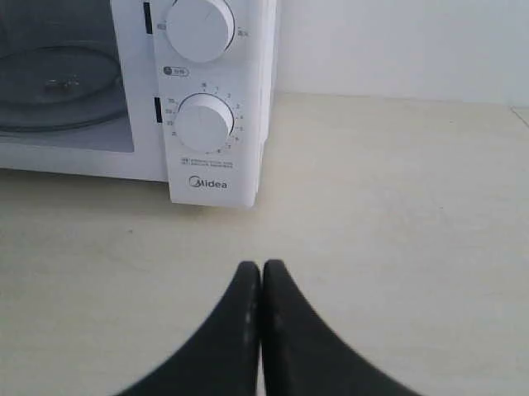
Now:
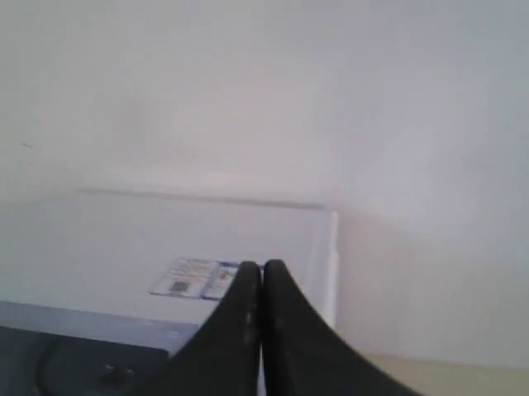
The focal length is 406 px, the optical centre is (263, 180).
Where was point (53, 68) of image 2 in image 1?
out of view
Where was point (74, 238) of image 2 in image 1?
out of view
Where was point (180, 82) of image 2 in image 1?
out of view
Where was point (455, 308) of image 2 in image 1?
[392, 31]
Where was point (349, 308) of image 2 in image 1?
[291, 35]
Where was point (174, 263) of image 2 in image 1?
out of view
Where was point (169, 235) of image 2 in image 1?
out of view
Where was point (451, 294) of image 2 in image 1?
[391, 14]
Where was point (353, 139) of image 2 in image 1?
out of view
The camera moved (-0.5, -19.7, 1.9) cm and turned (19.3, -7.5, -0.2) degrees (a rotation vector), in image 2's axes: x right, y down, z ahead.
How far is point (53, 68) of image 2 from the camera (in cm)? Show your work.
Same point in image 1: out of view, so can't triangulate
Estimated depth ~ 59.1 cm
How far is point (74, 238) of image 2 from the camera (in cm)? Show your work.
Same point in image 1: out of view, so can't triangulate
Estimated depth ~ 46.4 cm
